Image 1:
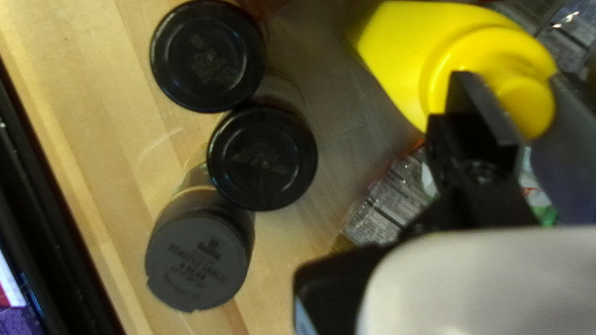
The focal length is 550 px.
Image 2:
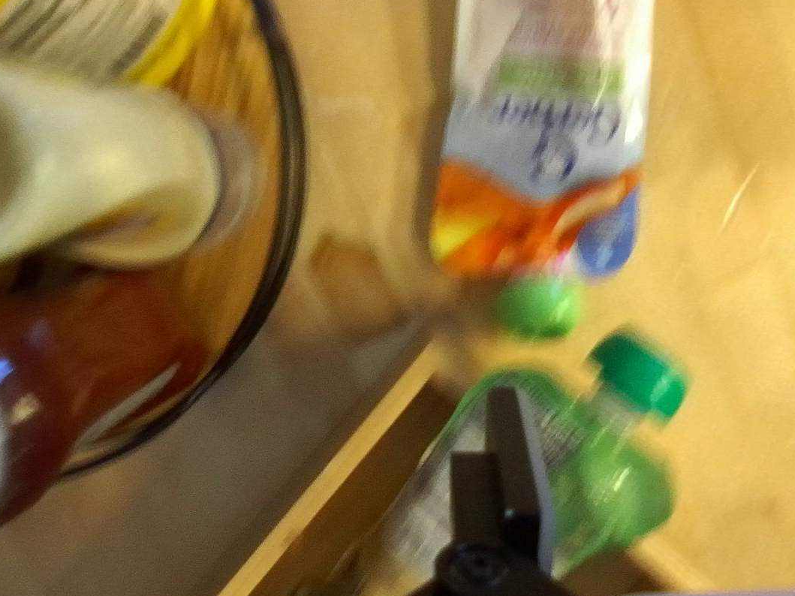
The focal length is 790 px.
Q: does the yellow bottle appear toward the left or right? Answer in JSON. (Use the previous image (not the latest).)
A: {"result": "right"}
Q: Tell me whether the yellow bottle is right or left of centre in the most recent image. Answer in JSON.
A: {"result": "left"}
